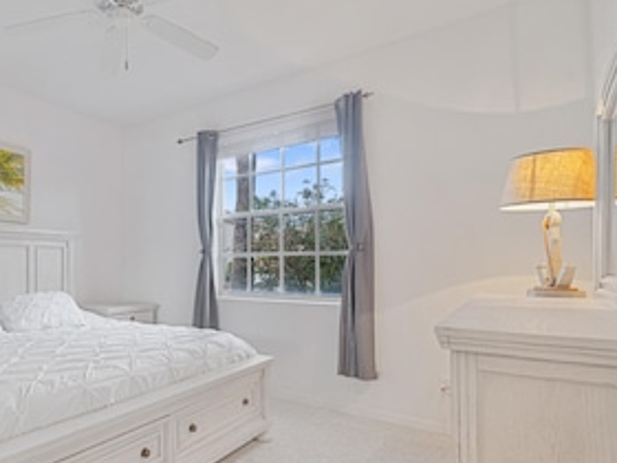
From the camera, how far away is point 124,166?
4640mm

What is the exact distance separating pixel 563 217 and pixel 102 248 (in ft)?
11.9

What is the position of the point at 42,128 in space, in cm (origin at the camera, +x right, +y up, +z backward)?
(-241, 96, -374)

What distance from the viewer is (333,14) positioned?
3.16m

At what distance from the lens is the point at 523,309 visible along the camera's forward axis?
1.85m

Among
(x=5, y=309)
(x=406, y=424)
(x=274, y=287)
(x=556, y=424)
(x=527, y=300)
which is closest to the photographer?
(x=556, y=424)

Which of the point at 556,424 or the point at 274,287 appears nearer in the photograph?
the point at 556,424

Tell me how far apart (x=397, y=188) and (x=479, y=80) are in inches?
31.0

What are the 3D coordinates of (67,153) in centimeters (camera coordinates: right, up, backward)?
(-232, 77, -400)

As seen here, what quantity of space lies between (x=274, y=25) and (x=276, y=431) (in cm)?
266

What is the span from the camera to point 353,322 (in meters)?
3.53

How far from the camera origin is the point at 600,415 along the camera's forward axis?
1206 mm

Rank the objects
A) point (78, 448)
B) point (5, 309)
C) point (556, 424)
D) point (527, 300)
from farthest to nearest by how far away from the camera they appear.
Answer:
point (5, 309)
point (527, 300)
point (78, 448)
point (556, 424)

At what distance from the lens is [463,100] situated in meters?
3.54

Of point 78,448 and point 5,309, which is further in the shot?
point 5,309

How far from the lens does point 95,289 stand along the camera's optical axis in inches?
168

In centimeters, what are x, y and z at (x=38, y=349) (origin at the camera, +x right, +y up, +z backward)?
(-149, -65, -219)

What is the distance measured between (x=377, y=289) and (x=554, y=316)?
1991 millimetres

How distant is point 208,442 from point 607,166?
2110mm

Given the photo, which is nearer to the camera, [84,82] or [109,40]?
[109,40]

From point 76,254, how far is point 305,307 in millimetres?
2194

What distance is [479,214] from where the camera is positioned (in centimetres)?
345

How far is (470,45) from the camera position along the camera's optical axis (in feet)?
11.6
